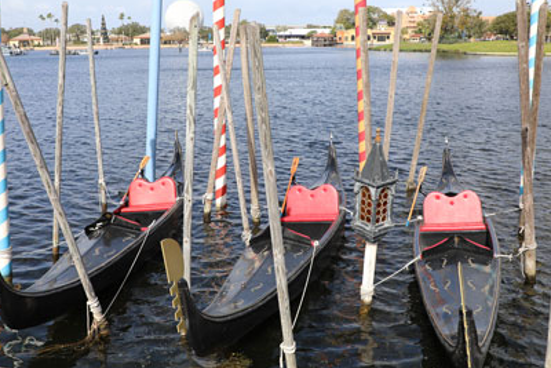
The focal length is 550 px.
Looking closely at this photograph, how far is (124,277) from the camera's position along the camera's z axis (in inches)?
417

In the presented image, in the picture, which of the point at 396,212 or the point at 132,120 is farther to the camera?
the point at 132,120

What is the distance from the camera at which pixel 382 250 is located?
12.9m

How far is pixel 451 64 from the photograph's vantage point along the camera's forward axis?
72.1m

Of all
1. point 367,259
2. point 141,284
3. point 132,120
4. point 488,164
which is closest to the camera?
point 367,259

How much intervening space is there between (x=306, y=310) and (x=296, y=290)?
559 mm

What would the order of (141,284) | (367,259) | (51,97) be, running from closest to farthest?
(367,259) < (141,284) < (51,97)

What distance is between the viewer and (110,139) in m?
26.1

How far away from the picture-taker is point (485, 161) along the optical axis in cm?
2081

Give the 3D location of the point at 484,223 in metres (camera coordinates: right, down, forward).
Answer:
(3.93, 0.74, 10.43)

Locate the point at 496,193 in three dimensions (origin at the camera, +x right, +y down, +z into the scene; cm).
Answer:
(669, 28, 1671)

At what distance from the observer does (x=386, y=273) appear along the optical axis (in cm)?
1164

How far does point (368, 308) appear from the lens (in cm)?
995

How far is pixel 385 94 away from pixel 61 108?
36161 millimetres

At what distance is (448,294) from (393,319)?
60.2 inches

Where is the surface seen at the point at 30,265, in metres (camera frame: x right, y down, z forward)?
(-5.25, 1.74, 11.78)

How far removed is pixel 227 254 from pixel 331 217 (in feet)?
8.73

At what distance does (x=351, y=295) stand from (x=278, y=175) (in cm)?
919

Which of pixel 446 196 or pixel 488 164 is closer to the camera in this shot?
pixel 446 196

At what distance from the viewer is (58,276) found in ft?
30.3

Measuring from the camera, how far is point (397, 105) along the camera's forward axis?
121 feet

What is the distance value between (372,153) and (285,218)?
11.2 feet

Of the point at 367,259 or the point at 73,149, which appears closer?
the point at 367,259
